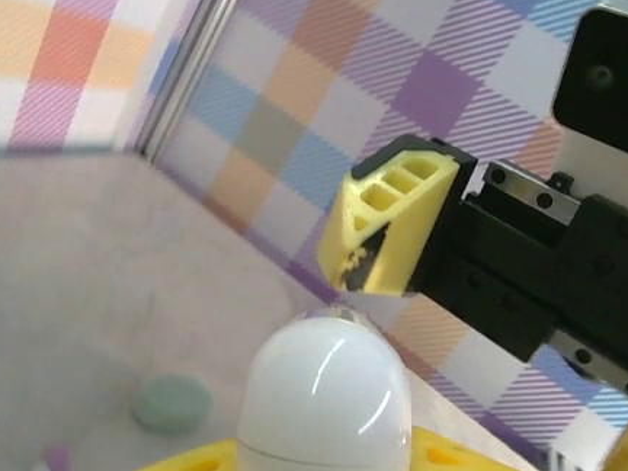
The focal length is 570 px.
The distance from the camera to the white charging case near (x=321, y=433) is 59 millimetres.
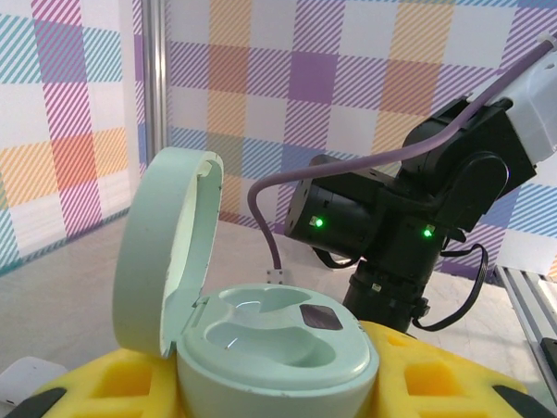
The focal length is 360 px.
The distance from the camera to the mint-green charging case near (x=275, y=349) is 67 millimetres.
